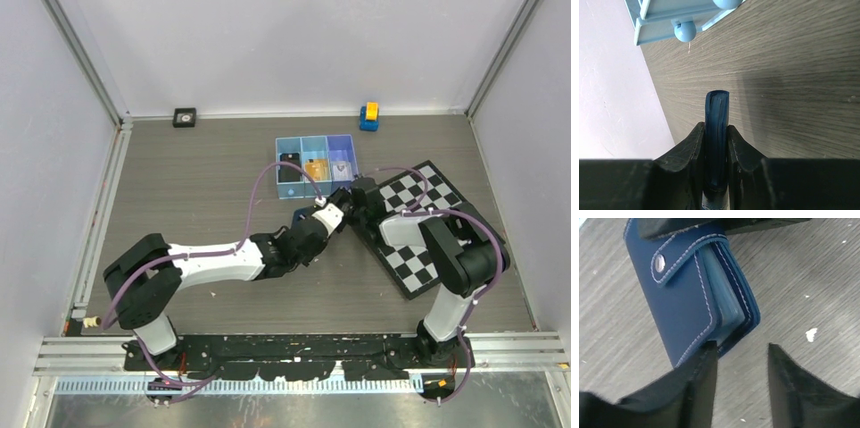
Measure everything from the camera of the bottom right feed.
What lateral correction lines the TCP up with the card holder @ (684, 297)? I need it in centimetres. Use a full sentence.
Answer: Laterally, the card holder @ (684, 297) lies away from the gripper tips by 2.7 cm left.
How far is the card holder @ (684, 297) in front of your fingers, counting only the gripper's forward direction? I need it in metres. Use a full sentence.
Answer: In the pointing direction, the distance still to close between the jaws and the card holder @ (684, 297) is 0.014 m.
